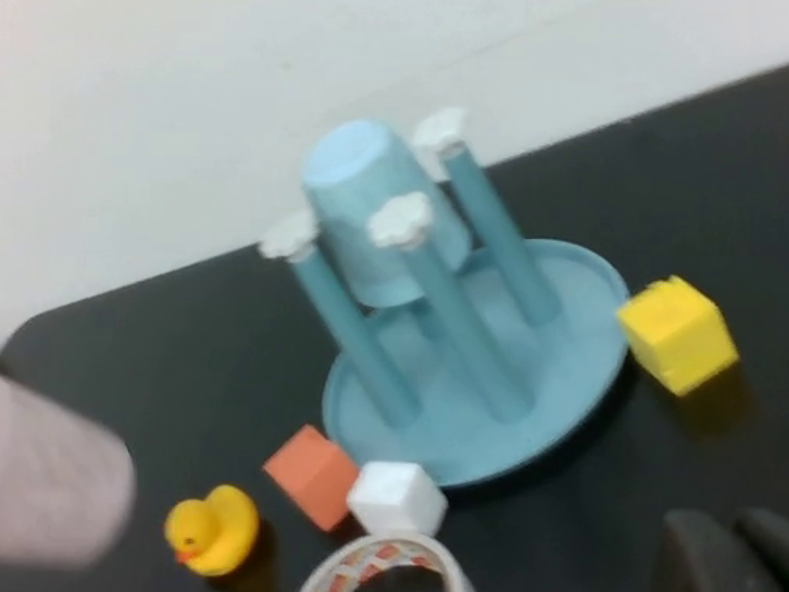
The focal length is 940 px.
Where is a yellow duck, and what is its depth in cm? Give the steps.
Location: (213, 531)
Edge pixels: (176, 549), (256, 515)
Apparent span = √((256 − 176)² + (549 − 515)²) = 87 px
Physical span ≈ 4.0 cm
Distance from the camera = focal length × physical span / apparent span = 940 × 4.0 / 87 = 43.2 cm
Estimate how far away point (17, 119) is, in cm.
66.4
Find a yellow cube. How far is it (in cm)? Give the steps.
Location: (681, 344)
Edge pixels: (647, 287), (705, 378)
Apparent span = √((705 − 647)² + (378 − 287)²) = 108 px
Physical span ≈ 4.4 cm
Distance from the camera = focal length × physical span / apparent span = 940 × 4.4 / 108 = 38.3 cm
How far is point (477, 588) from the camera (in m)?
0.374
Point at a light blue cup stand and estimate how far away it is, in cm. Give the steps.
Location: (486, 352)
Edge pixels: (297, 274), (621, 360)
Apparent span = √((621 − 297)² + (360 − 274)²) = 335 px
Physical span ≈ 14.7 cm
Distance from the camera = focal length × physical span / apparent span = 940 × 14.7 / 335 = 41.2 cm
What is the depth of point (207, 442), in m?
0.534
